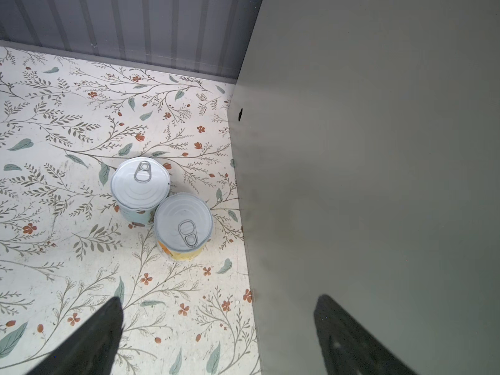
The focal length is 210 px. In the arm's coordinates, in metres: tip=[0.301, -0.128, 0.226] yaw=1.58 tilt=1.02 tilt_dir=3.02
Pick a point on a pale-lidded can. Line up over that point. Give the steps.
Pale-lidded can: pixel (140, 180)
Going straight down, the gripper lands at: (182, 318)
Gap right in the image ≈ -0.072 m
Gap up in the image ≈ 0.148 m
Image right, in the arm's axes = (cos(yaw), sin(yaw)) = (cos(1.58), sin(1.58)) = (-0.009, 1.000)
Image up, in the arm's axes = (-sin(yaw), cos(yaw)) = (-1.000, -0.009)
Move = gap right × image right + gap up × image up = -0.072 × (-0.009, 1.000) + 0.148 × (-1.000, -0.009) = (-0.147, -0.073) m
New position = tip + move = (0.301, -0.128) + (-0.147, -0.073) = (0.154, -0.201) m
Length of the move = √((-0.147)² + (-0.073)²) = 0.164 m
Lined up to begin with (within 0.02 m)? 0.164 ≥ 0.02, so no
